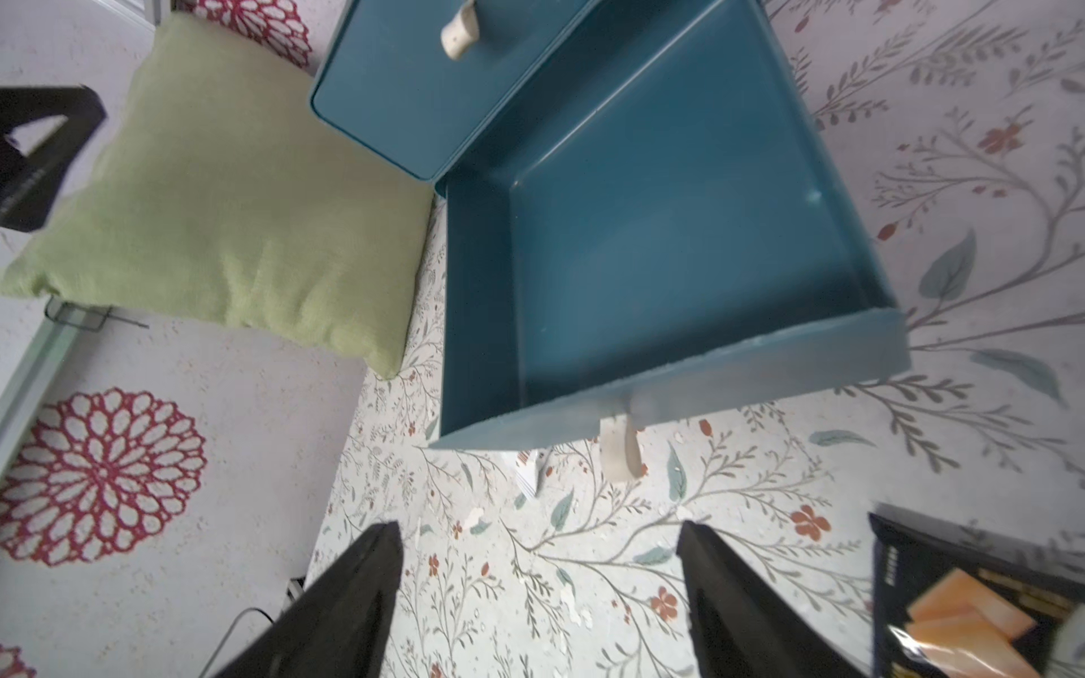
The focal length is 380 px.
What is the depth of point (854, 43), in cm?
23.1
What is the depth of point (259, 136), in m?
0.50
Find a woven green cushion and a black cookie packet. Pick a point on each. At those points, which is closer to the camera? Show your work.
Woven green cushion: pixel (239, 220), depth ≈ 47.0 cm
Black cookie packet: pixel (970, 615), depth ≈ 12.9 cm
Compare the depths: 12.9 < 47.0
Closer: black cookie packet
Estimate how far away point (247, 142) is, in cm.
48.9
